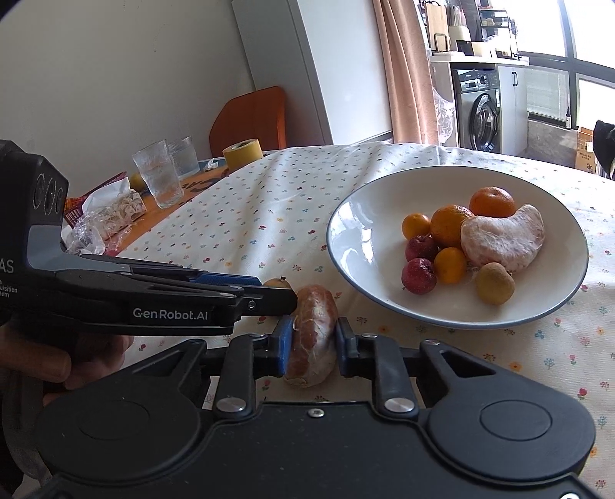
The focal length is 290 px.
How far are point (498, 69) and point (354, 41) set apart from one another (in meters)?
1.318

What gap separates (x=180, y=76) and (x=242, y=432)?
1458 mm

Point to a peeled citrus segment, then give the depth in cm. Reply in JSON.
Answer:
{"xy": [313, 326], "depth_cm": 12.9}

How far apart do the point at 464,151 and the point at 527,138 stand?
2477mm

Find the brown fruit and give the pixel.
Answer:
[275,283]

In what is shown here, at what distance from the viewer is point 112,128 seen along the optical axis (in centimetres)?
95.7

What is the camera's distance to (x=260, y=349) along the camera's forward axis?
0.095m

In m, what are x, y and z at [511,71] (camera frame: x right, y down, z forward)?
(1.506, -1.401, 1.478)

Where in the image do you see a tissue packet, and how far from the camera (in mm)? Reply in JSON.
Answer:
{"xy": [115, 207], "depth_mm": 469}

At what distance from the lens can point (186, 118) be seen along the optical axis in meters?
1.151

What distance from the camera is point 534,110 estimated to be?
178.4 centimetres

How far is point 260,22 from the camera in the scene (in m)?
0.909

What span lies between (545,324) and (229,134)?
1331 mm

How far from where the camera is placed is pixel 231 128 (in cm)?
118.9

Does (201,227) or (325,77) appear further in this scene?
(325,77)

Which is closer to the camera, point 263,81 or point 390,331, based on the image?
point 390,331

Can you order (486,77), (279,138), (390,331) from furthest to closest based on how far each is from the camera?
1. (486,77)
2. (279,138)
3. (390,331)

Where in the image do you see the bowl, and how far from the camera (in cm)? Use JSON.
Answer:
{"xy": [334, 238], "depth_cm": 21.1}

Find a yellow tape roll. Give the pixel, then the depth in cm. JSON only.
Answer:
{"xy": [243, 154], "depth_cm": 54.5}

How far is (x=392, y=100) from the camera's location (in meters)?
1.064

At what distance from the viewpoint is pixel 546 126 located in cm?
174.2

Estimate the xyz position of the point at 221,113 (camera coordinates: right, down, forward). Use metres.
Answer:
(-0.464, -0.687, 1.230)
